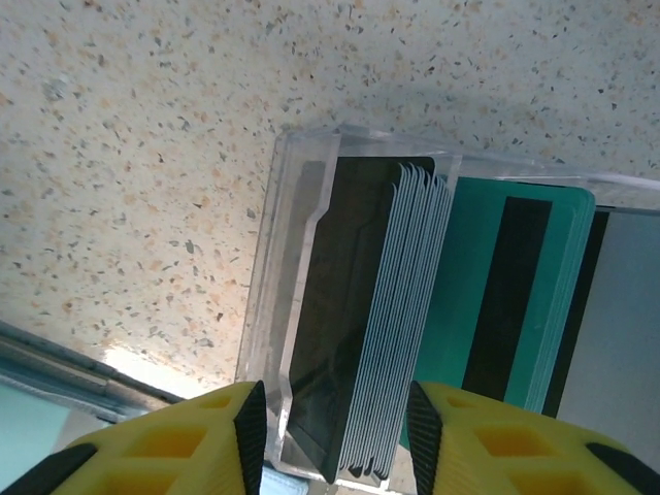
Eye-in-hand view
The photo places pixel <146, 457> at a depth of 6.5 centimeters.
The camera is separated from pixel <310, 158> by 15.3 centimeters.
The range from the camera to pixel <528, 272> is 10.3 centimeters.
